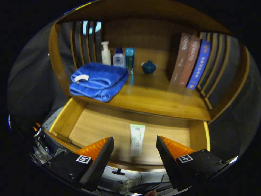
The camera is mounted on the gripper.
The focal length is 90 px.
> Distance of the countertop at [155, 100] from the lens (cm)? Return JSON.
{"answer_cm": 27.2}
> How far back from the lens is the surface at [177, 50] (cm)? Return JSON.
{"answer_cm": 25.9}
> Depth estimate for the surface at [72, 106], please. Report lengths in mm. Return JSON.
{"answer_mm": 300}
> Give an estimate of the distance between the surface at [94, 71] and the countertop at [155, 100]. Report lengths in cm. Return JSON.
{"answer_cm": 24.3}
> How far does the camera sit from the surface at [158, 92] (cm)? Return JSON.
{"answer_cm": 30.6}
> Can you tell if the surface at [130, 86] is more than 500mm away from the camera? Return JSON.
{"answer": false}
